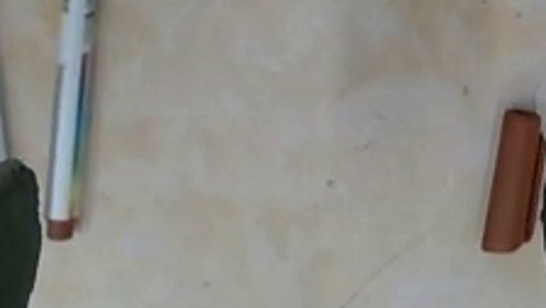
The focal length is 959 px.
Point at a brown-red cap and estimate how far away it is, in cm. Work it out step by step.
Location: (511, 179)
Edge pixels: (507, 250), (527, 112)
Size in the image = √((527 − 507)² + (250 − 112)²) = 139 px
Actual size ≈ 4.1 cm
Depth = focal length × actual size ÷ size in the image = 959 × 4.1 ÷ 139 = 28.3 cm
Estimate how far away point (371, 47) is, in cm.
29.1
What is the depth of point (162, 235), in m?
0.312
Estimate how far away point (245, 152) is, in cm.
30.3
